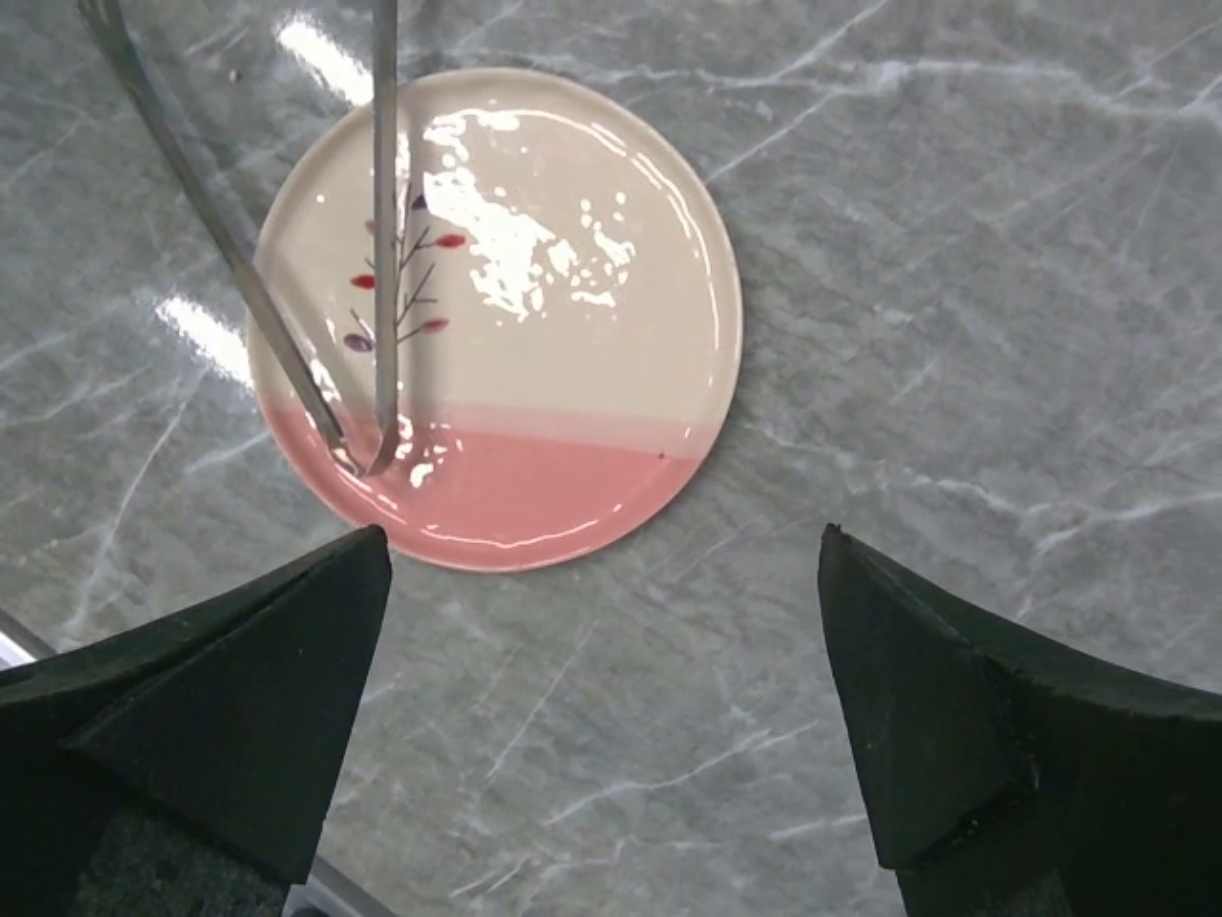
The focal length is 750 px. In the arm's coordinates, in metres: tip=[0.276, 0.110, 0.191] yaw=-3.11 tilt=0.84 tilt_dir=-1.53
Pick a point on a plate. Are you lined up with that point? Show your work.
Plate: pixel (569, 297)
Spot straight below the gripper: (623, 483)
Gap right in the image: about -0.024 m
Gap up in the image: about 0.079 m
Image right, in the arm's axes = (cos(yaw), sin(yaw)) = (cos(-3.11), sin(-3.11)) = (-1.000, -0.032)
Image up, in the arm's axes = (-sin(yaw), cos(yaw)) = (0.032, -1.000)
Move = gap right * image right + gap up * image up = -0.024 * (-1.000, -0.032) + 0.079 * (0.032, -1.000) = (0.027, -0.078) m
New position = tip + move = (0.276, 0.110) + (0.027, -0.078) = (0.303, 0.032) m
Length of the move = sqrt(0.027^2 + (-0.078)^2) = 0.083 m
Lined up (within 0.02 m)? 0.083 >= 0.02, so no
